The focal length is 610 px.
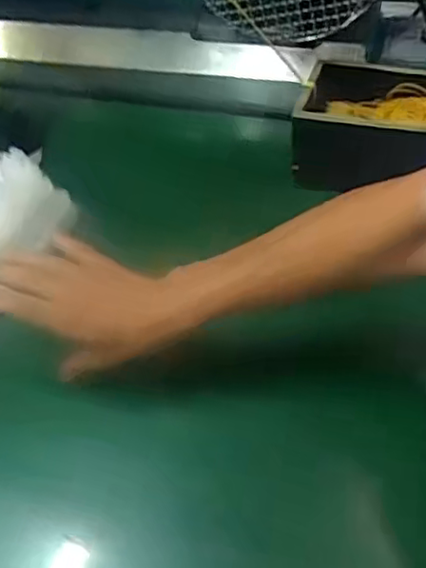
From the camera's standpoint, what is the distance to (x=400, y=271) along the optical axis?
412 millimetres

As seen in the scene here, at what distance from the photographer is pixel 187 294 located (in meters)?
0.469

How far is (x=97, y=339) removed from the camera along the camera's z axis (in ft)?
1.600

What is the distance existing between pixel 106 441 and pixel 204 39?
1.810 ft

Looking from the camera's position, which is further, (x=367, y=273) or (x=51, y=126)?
(x=51, y=126)

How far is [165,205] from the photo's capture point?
2.730ft

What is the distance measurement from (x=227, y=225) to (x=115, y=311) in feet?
1.166

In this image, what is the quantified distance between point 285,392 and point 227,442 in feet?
0.212

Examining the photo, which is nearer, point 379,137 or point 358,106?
point 379,137

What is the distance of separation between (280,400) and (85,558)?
7.28 inches

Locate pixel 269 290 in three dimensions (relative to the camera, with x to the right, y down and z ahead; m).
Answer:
(0.042, 0.004, 0.449)

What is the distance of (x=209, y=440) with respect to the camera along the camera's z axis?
0.484 m

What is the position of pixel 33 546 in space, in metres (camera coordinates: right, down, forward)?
(-0.128, 0.188, 0.451)

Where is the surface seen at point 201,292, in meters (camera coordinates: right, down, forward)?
(-0.009, 0.006, 0.464)

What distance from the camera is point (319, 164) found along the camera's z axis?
2.126ft

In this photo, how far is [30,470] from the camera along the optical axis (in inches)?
19.07

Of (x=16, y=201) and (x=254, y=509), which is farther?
(x=16, y=201)

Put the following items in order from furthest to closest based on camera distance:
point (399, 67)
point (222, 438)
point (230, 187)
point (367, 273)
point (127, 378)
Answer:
point (230, 187) > point (399, 67) > point (127, 378) > point (222, 438) > point (367, 273)

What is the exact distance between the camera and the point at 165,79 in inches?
30.70

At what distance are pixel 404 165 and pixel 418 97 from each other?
8.9 cm

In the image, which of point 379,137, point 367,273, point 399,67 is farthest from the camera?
point 399,67

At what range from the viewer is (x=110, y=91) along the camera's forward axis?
2.643ft

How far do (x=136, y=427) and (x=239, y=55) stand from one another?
1.564ft
